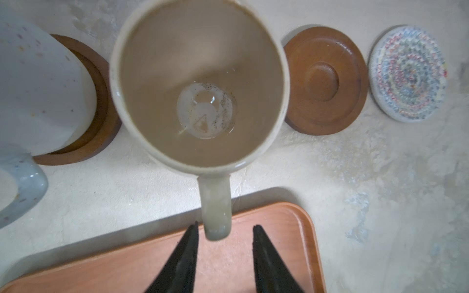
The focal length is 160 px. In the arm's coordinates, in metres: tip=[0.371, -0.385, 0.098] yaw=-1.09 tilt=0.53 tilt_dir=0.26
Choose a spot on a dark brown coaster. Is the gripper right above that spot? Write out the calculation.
Dark brown coaster: pixel (326, 62)
Where the gripper would land: (223, 236)
Error right in the picture ≈ 0.123 m
Error up in the picture ≈ 0.137 m
Picture right, in the arm's axes = (cos(yaw), sin(yaw)) = (cos(-1.09), sin(-1.09)) = (0.462, -0.887)
Picture up, in the arm's axes = (-sin(yaw), cos(yaw)) = (0.887, 0.462)
Move = error right × picture right + error up × picture up = 0.123 × (0.462, -0.887) + 0.137 × (0.887, 0.462) = (0.178, -0.046) m
Target = tip + move = (0.371, -0.385) + (0.178, -0.046) = (0.549, -0.431) m
Distance to move = √(0.178² + (-0.046)²) = 0.184 m
Lined up (within 0.02 m)? 0.184 ≥ 0.02, so no
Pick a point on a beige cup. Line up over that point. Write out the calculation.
Beige cup: pixel (209, 119)
Where the gripper would land: (223, 236)
Error right in the picture ≈ -0.005 m
Error up in the picture ≈ 0.076 m
Picture right, in the arm's axes = (cos(yaw), sin(yaw)) = (cos(-1.09), sin(-1.09)) = (0.462, -0.887)
Picture up, in the arm's axes = (-sin(yaw), cos(yaw)) = (0.887, 0.462)
Move = error right × picture right + error up × picture up = -0.005 × (0.462, -0.887) + 0.076 × (0.887, 0.462) = (0.065, 0.040) m
Target = tip + move = (0.371, -0.385) + (0.065, 0.040) = (0.436, -0.345) m
Distance to move = √(0.065² + 0.040²) = 0.076 m
Lined up to begin with (within 0.02 m)? 0.076 ≥ 0.02, so no
